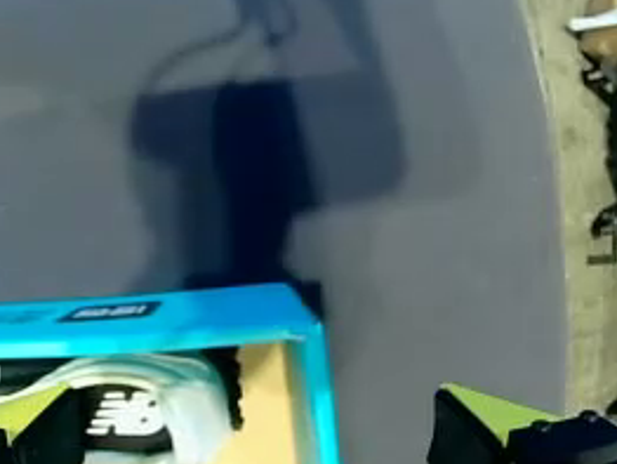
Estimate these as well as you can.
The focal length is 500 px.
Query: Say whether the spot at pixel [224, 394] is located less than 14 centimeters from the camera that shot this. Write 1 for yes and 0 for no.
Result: 0
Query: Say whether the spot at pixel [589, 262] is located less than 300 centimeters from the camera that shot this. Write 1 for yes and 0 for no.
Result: 1
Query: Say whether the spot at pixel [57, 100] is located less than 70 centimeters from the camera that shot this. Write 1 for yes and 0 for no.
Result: 1
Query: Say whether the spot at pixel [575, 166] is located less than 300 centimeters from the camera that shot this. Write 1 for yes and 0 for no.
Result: 1
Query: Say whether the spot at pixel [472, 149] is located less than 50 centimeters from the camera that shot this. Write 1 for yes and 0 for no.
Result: 1
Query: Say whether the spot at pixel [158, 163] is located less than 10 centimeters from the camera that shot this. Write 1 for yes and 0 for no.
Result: 0
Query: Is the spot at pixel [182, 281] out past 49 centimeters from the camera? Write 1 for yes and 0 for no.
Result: 0
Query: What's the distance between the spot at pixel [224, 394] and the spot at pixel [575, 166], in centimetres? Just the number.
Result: 129.1
